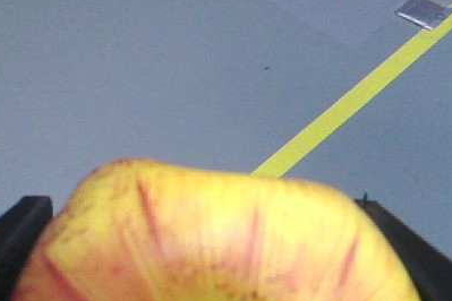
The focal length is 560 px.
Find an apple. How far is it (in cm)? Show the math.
Pixel: (175, 277)
Edges: (22, 273), (407, 273)
Apparent size = 407 - 22 = 385 px
Physical size ≈ 6.2 cm
Distance from the camera = focal length × physical size / apparent size = 560 × 6.2 / 385 = 9.0 cm
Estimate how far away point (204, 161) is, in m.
1.344
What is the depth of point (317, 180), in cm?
127.0
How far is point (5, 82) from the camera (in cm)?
160.5
